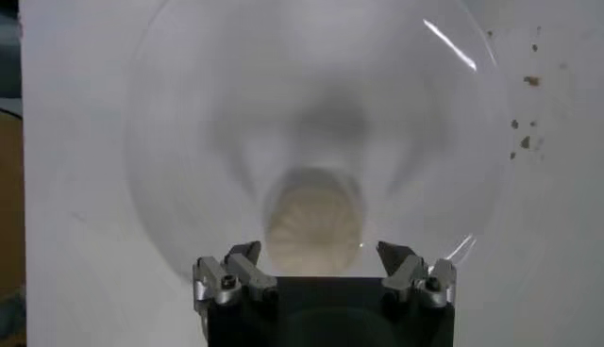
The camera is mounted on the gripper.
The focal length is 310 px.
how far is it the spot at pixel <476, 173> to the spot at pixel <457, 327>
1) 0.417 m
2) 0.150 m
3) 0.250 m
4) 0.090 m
2) 0.150 m
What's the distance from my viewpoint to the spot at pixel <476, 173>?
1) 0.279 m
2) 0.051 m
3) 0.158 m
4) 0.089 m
1) 0.279 m
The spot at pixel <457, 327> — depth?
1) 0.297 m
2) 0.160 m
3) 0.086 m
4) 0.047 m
1) 0.297 m
